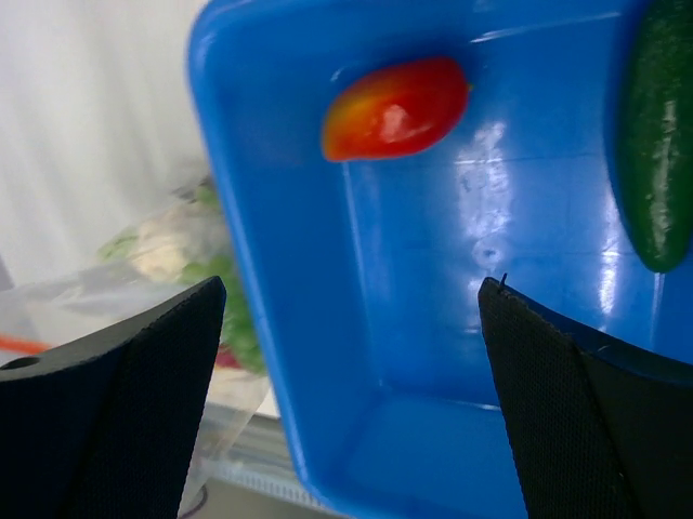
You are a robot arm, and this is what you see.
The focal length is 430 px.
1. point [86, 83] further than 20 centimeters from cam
yes
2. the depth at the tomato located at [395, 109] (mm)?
284 millimeters
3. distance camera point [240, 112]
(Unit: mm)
267 millimeters
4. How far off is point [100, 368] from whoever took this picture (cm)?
7.4 centimeters
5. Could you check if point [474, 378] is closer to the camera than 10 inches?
no
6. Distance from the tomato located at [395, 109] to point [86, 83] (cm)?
36.2 centimeters
